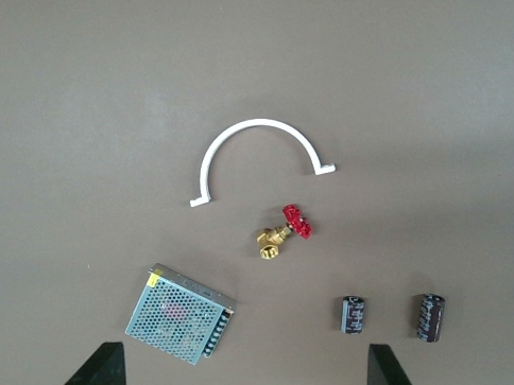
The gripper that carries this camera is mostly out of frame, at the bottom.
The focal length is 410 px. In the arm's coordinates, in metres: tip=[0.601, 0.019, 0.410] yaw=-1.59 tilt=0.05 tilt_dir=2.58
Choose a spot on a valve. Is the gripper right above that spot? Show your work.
Valve: at (270, 239)
Spot straight below the gripper: (272, 217)
Offset right in the picture ~ -0.003 m
Offset up in the picture ~ -0.026 m
Picture right, in the arm's axes = (cos(yaw), sin(yaw)) = (cos(-1.59), sin(-1.59)) = (-0.019, -1.000)
Picture up, in the arm's axes = (-sin(yaw), cos(yaw)) = (1.000, -0.019)
Move = offset right * picture right + offset up * picture up = -0.003 * (-0.019, -1.000) + (-0.026) * (1.000, -0.019) = (-0.026, 0.003) m
Target = tip + move = (0.601, 0.019) + (-0.026, 0.003) = (0.575, 0.022) m
Distance to move = sqrt((-0.026)**2 + 0.003**2) = 0.026 m
Lined up (within 0.02 m)? 0.026 >= 0.02, so no
